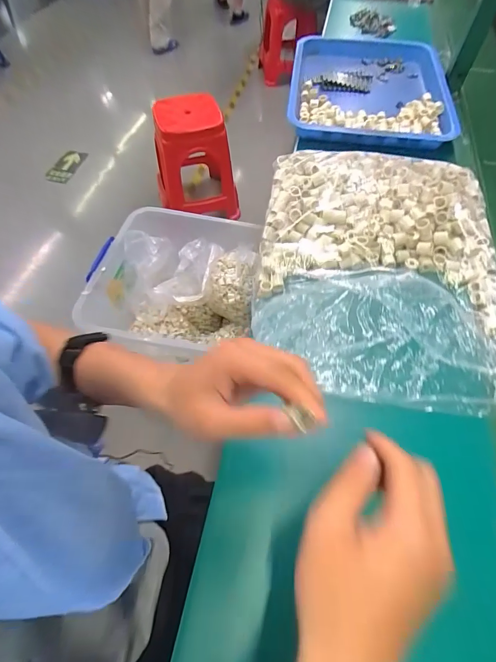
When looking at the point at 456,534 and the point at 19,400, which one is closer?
the point at 19,400

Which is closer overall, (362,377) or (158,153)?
(362,377)

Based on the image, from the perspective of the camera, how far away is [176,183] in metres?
1.554

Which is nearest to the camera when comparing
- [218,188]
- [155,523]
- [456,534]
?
[456,534]

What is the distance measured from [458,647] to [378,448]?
0.925 feet

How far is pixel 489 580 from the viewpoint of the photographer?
0.347 metres

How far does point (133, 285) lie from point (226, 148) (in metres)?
0.737

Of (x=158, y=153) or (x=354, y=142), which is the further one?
(x=158, y=153)

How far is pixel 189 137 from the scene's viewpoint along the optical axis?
136.4 centimetres

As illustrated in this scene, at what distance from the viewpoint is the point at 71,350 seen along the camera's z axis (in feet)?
1.146

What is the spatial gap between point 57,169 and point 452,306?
212.0cm

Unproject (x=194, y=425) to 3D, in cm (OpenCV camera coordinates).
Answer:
(-3.9, 6.8, 25.1)

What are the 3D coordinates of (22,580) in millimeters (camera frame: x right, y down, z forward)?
(-122, 134, 187)

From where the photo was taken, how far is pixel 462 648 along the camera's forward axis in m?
0.342

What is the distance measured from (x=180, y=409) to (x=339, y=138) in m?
0.671

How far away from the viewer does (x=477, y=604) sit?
344 millimetres

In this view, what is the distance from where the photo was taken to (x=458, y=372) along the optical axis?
0.440 m

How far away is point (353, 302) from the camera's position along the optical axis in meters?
0.496

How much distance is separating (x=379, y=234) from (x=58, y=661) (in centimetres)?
59.5

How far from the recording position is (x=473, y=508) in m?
0.375

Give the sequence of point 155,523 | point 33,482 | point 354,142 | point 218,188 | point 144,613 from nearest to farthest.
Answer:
point 33,482, point 144,613, point 155,523, point 354,142, point 218,188

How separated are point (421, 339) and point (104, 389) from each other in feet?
1.305

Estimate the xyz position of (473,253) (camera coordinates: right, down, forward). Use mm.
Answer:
(338, -115, 518)
